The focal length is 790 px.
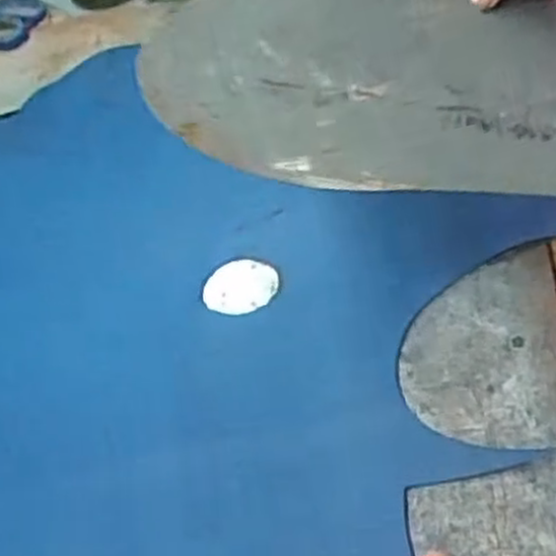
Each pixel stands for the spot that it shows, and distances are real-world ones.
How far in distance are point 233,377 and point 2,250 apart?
0.218m

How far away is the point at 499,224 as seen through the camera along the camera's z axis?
1.761ft

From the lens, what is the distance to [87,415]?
529mm

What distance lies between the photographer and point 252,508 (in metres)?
0.473

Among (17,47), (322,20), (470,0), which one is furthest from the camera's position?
(17,47)

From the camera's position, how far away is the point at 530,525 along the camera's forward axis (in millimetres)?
441

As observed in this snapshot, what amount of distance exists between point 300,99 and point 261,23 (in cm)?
5.0

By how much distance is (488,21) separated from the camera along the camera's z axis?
0.487 metres

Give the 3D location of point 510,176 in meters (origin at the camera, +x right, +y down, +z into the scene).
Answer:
(0.126, -0.055, 0.432)

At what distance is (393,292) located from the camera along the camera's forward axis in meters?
0.532

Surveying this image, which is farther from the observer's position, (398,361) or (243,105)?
(398,361)

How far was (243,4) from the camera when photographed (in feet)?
1.403

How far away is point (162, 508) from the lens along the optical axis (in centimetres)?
47.9

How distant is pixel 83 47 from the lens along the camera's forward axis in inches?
29.25

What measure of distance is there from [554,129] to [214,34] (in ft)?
0.668

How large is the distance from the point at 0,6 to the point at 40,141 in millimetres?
233

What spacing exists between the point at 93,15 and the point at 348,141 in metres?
0.460

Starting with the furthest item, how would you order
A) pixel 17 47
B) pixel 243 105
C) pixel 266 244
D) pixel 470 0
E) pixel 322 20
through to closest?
pixel 17 47 → pixel 266 244 → pixel 470 0 → pixel 322 20 → pixel 243 105

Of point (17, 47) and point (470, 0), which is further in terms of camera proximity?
point (17, 47)

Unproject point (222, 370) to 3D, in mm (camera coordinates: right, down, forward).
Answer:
(-37, 62, 532)

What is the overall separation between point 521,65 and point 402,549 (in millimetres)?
292

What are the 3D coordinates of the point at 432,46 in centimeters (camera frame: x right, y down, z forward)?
(8.9, -13.4, 45.9)
